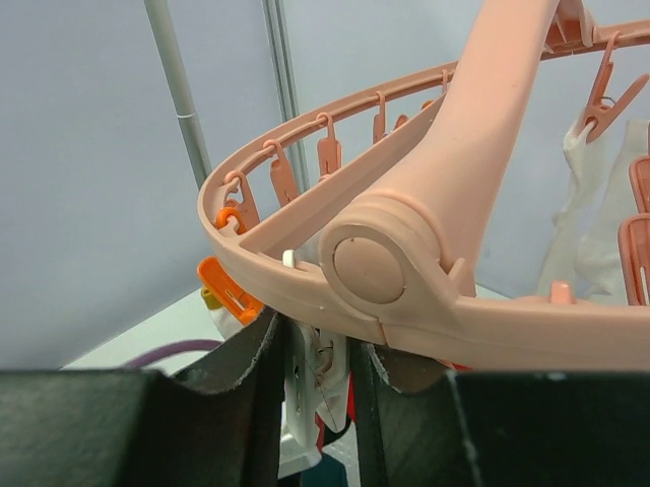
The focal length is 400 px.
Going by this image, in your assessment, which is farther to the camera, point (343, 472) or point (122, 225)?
point (122, 225)

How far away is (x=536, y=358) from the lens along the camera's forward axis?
8.3 cm

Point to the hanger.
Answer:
(427,254)

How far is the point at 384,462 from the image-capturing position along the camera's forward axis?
0.06 m

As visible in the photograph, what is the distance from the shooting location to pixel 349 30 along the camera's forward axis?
2.346ft

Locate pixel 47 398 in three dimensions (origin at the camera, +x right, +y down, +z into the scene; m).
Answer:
(-0.023, 0.013, 0.032)

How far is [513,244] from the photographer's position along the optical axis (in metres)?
0.68

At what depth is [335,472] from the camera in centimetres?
44.5

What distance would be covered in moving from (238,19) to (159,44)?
0.46 metres

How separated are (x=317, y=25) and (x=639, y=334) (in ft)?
2.70

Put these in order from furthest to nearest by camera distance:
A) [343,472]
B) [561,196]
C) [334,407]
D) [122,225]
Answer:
[122,225]
[561,196]
[343,472]
[334,407]

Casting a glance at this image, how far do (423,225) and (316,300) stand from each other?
0.112ft

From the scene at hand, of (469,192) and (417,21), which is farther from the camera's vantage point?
(417,21)

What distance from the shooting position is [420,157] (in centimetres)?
10.0

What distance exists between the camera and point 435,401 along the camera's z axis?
4.3 cm

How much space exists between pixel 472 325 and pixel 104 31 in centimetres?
75.4

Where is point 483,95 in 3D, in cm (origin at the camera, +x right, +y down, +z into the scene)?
(5.0, -4.6, 12.2)

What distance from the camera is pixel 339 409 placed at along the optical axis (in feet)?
0.45
